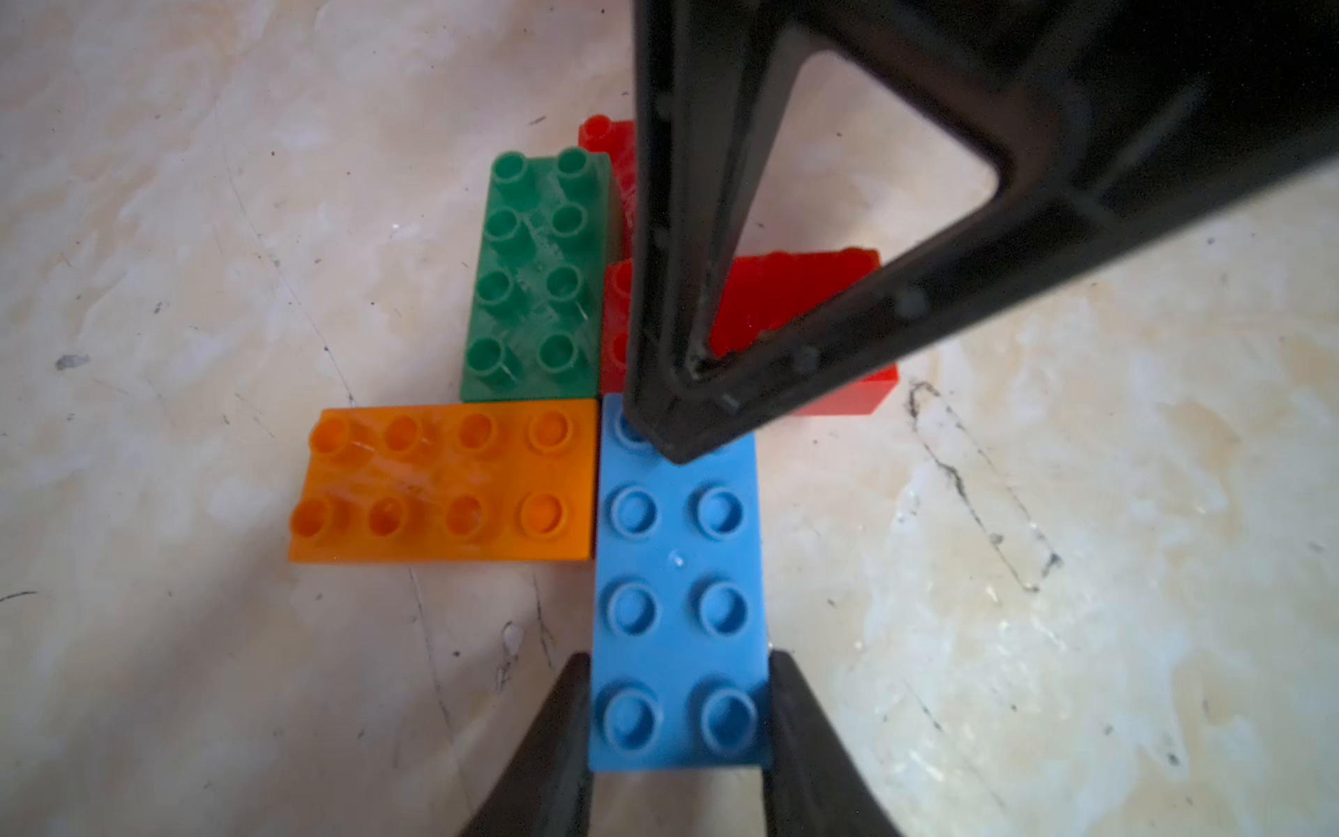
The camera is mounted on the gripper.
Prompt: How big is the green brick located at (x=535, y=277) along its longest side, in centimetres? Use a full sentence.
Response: Physically, the green brick located at (x=535, y=277) is about 5.9cm in length.

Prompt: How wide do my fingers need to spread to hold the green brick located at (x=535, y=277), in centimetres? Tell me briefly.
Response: In reality, the green brick located at (x=535, y=277) is 3.0cm wide.

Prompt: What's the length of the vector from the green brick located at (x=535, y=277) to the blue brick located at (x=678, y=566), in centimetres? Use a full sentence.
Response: The direct distance between the green brick located at (x=535, y=277) and the blue brick located at (x=678, y=566) works out to 6.9cm.

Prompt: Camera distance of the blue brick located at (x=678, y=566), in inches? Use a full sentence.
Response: In this image, the depth of the blue brick located at (x=678, y=566) is roughly 3.4in.

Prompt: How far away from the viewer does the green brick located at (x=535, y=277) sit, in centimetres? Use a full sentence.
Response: The camera sees the green brick located at (x=535, y=277) at a depth of 11.0cm.

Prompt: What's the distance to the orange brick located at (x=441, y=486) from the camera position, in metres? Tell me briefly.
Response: The depth of the orange brick located at (x=441, y=486) is 0.096m.

